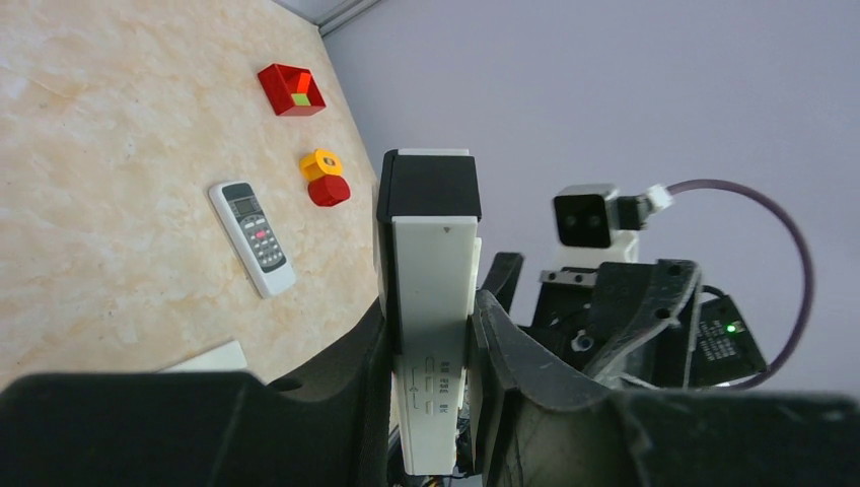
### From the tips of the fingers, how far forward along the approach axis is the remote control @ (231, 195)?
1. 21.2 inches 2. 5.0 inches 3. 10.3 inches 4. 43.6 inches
3. 10.3 inches

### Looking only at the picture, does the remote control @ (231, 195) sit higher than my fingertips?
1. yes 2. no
1. yes

